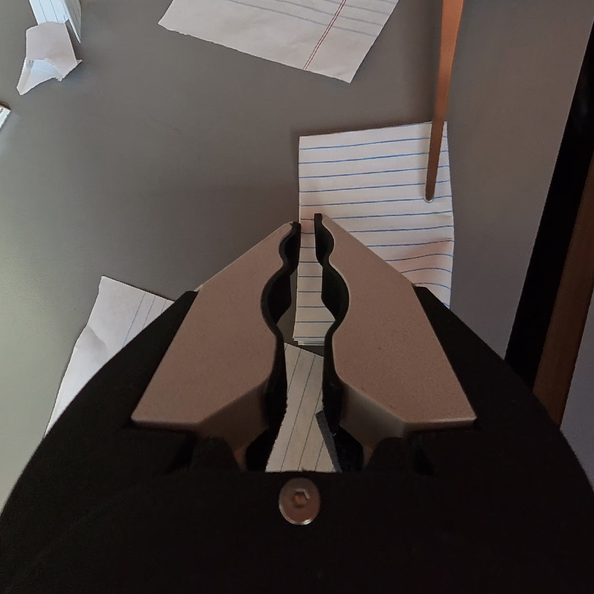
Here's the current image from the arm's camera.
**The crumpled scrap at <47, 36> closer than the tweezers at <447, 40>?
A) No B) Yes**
A

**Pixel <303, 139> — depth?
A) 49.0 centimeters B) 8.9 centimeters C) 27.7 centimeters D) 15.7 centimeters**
D

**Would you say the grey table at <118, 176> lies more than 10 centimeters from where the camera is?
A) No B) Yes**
B

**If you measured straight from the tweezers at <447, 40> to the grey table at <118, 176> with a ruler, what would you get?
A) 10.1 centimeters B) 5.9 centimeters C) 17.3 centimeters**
C

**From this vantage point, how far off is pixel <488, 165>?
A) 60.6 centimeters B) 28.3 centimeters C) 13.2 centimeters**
C

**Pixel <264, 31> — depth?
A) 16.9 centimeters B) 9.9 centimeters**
A

